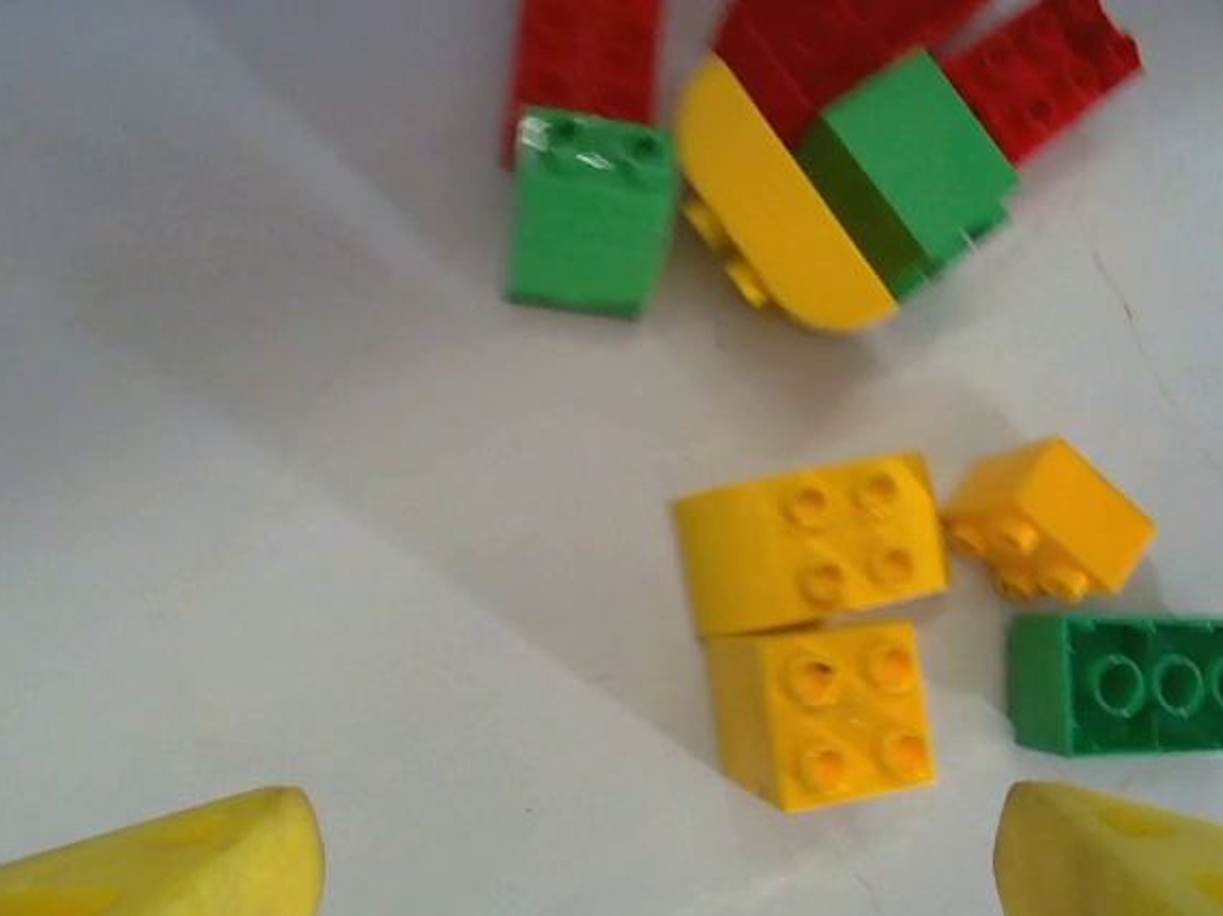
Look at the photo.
Based on the image, is the yellow-orange lego at x=1037, y=514 more than 7 cm across?
A. Yes
B. No
B
From the camera's view, to reach the yellow-orange lego at x=1037, y=514, which way must the yellow brick at x=822, y=719 travel horizontally?
A. left
B. right
B
In screen terms, is the yellow brick at x=822, y=719 up or down from the yellow-orange lego at x=1037, y=514?
A. up
B. down
B
To get the green brick at x=1103, y=687 to the yellow-orange lego at x=1037, y=514, which way does it have to go in the frame: down or up?
A. down
B. up
B
